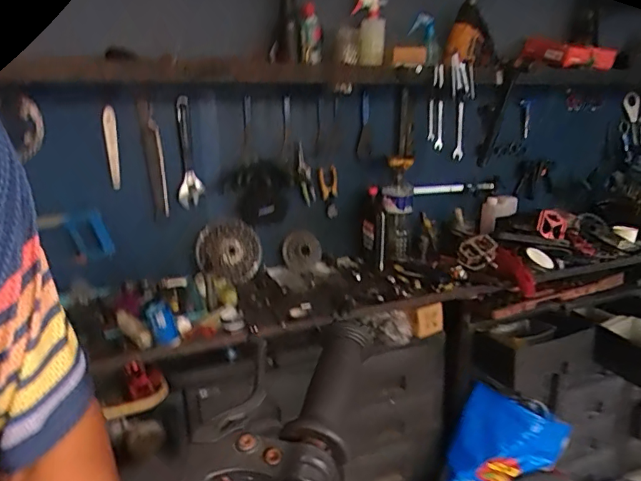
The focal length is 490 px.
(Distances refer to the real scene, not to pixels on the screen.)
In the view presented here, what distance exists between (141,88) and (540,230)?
4.210 ft

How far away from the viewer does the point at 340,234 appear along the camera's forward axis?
1646 mm

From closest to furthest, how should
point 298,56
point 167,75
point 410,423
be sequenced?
point 167,75
point 298,56
point 410,423

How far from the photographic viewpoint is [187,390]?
117.8 cm

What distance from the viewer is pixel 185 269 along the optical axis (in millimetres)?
1461

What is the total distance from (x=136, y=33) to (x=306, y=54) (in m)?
0.433

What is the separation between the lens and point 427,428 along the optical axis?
152.6 centimetres

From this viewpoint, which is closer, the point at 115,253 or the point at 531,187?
the point at 115,253

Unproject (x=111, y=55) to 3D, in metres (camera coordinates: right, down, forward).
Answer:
(-0.517, -0.457, 1.224)

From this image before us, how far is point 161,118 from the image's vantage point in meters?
1.319

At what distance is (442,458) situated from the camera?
1556 millimetres

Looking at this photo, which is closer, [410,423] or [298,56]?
[298,56]

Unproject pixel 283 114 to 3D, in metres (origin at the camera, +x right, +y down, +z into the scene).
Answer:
(-0.109, -0.372, 1.455)

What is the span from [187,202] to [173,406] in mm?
559

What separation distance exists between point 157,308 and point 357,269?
0.704m

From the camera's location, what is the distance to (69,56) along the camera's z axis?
1241 mm

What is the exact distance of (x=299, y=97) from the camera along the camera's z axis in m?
1.448

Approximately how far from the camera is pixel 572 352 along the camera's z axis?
4.549 feet

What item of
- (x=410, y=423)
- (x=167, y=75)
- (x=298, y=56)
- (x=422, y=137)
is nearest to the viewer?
(x=167, y=75)

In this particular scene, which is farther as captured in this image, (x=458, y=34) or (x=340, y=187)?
(x=340, y=187)

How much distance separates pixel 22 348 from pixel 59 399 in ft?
0.179

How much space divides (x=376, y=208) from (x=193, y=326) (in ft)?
2.351

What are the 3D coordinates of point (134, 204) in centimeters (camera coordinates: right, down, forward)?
(-50.6, -9.8, 134.5)
